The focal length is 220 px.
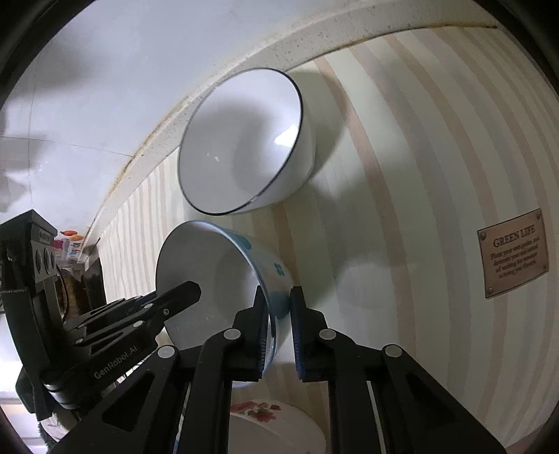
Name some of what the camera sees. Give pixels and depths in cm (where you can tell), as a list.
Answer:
- flowered dish (268, 423)
- striped mat (402, 175): 13.4 cm

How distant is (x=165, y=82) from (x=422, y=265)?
31.1cm

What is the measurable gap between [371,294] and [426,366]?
7.9cm

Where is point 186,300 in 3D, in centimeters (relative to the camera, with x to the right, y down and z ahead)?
(-7.4, 5.0, 15.1)

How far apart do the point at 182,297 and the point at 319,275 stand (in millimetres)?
108

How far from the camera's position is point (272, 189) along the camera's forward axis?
5.11 inches

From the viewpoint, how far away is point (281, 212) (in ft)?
0.60

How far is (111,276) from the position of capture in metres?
0.46

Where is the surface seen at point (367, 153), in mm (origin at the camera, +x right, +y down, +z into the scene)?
(65, -62, 146)

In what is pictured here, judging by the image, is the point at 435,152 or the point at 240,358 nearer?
the point at 240,358

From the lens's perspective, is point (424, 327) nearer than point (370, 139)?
Yes

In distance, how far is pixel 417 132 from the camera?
0.12 metres

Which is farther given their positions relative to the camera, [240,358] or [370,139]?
[370,139]

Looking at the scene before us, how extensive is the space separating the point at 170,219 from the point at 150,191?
100 millimetres

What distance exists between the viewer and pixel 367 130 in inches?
5.73

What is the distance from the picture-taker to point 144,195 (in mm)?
333

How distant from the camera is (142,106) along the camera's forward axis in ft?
0.65

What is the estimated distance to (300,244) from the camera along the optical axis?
0.17 m
